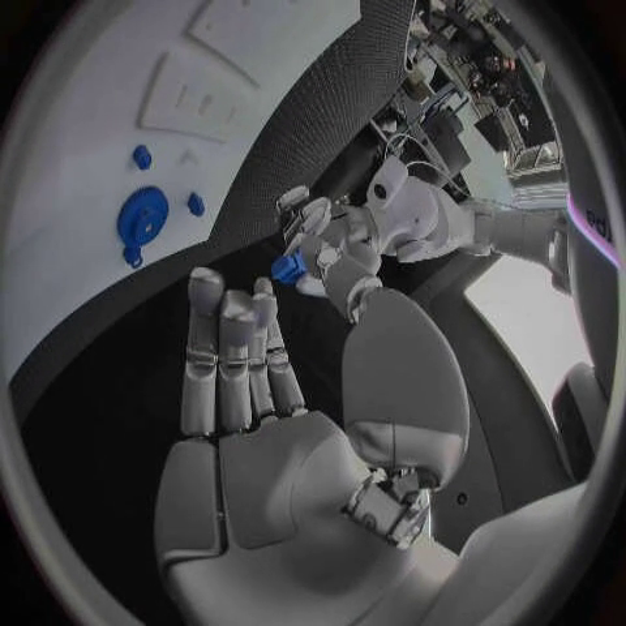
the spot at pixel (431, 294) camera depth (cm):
220
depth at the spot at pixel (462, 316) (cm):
158
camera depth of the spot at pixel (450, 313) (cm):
174
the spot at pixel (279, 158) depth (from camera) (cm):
29
